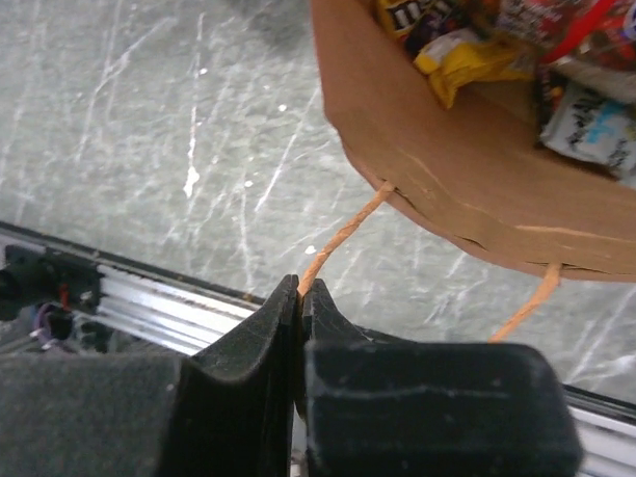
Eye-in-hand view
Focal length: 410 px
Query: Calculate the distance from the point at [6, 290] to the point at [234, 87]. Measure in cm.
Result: 39.7cm
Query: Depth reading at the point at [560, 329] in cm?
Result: 38.2cm
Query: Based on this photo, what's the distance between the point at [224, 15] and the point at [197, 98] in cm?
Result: 9.7cm
